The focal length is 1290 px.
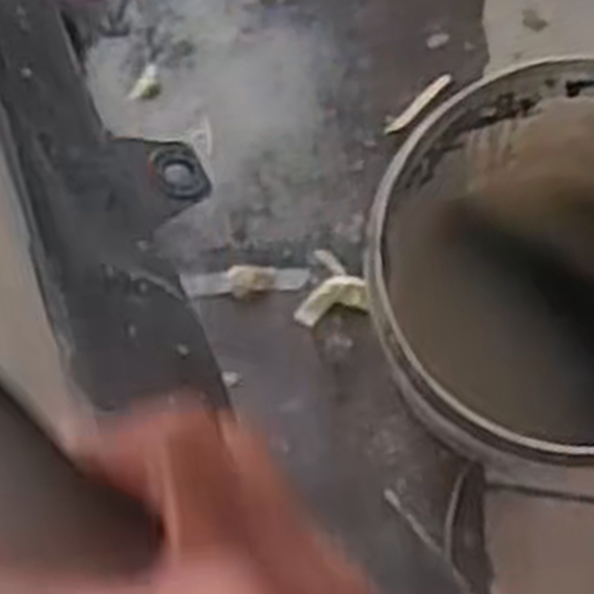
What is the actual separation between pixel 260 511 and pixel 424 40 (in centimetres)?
108.0

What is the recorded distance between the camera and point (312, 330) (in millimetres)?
1298

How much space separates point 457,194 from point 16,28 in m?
0.779

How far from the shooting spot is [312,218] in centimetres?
132.8

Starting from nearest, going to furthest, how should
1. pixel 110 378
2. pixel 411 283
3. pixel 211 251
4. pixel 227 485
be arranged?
pixel 227 485 → pixel 110 378 → pixel 411 283 → pixel 211 251

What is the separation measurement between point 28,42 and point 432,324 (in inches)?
27.80

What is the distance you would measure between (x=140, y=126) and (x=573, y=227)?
0.458m

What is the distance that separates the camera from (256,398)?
1.262 metres

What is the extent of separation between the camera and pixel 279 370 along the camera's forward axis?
1.283 metres

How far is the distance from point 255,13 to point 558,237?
15.96 inches

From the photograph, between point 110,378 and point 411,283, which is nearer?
point 110,378

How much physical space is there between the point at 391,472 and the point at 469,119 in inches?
15.29

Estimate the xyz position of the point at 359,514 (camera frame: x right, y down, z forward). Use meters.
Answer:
(0.061, 0.211, 1.242)

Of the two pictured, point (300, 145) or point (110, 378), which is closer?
point (110, 378)

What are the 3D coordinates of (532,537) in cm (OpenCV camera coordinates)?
(22.7, 23.2, 123.7)

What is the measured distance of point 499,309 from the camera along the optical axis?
4.064 feet

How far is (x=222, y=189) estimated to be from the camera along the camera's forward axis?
4.401ft

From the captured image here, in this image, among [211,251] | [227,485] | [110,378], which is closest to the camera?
[227,485]

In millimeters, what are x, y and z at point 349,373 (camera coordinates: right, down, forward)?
(52, 77, 1290)

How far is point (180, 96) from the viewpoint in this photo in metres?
1.369

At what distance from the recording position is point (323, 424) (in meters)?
1.272

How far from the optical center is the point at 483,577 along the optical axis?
1229 millimetres
